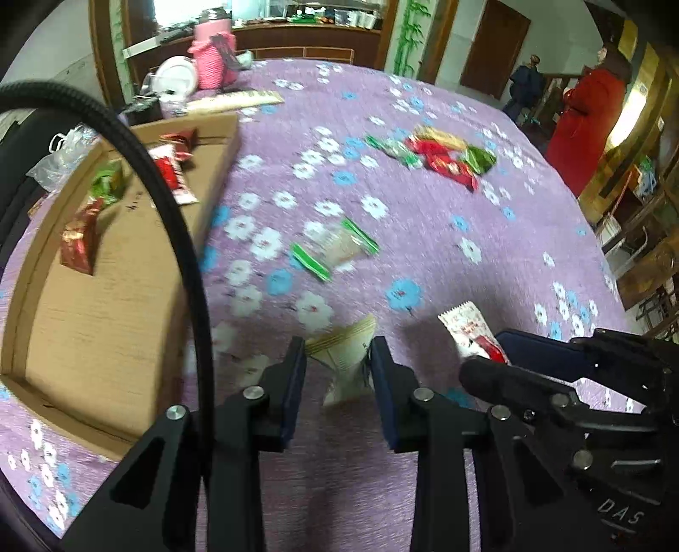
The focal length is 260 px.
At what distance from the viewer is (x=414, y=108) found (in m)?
0.374

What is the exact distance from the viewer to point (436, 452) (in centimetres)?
5.3

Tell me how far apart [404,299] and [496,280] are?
96 millimetres

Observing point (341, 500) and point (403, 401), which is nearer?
point (403, 401)

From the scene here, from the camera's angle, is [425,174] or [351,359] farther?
[425,174]

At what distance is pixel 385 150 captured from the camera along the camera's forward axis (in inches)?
10.78

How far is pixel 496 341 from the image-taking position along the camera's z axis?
11.6 centimetres

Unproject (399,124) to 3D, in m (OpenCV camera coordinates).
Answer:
(0.091, -0.226, 0.324)

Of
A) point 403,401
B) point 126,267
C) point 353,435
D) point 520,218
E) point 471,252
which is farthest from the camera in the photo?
point 520,218

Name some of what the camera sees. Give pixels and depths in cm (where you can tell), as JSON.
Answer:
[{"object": "pink container", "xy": [212, 55]}, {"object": "long beige packet", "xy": [238, 101], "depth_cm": 29.3}, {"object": "shallow cardboard tray", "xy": [106, 306]}, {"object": "cream-and-gold snack packet", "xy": [345, 361], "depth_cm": 11.9}, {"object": "white lid", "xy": [176, 79]}, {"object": "black cable", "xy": [170, 212]}]

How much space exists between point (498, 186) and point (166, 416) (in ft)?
1.260

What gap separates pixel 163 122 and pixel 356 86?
0.342 metres

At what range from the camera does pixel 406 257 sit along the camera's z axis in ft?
0.650

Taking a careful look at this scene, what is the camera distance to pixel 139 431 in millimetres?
106

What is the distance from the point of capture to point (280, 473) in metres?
0.111

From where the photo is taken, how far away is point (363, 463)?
12.0 centimetres

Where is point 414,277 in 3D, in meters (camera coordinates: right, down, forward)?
(0.058, -0.002, 0.190)

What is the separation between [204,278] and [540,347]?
0.685 ft
